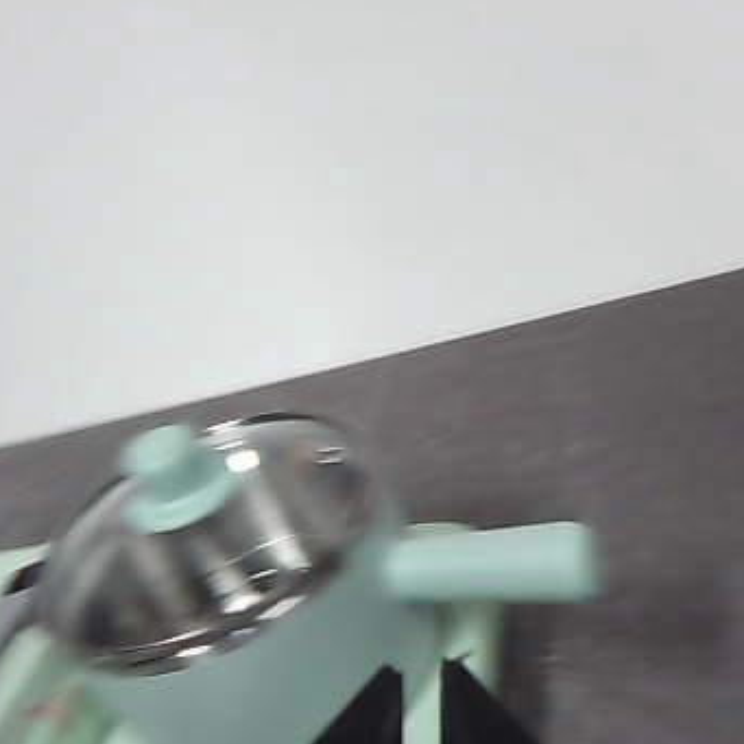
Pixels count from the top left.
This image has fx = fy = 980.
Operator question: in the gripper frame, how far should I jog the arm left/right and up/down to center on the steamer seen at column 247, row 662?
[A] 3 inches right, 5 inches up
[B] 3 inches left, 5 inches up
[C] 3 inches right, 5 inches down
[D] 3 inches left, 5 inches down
[D] 3 inches left, 5 inches down
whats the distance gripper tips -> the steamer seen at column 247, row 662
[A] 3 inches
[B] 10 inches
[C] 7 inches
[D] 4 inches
[B] 10 inches
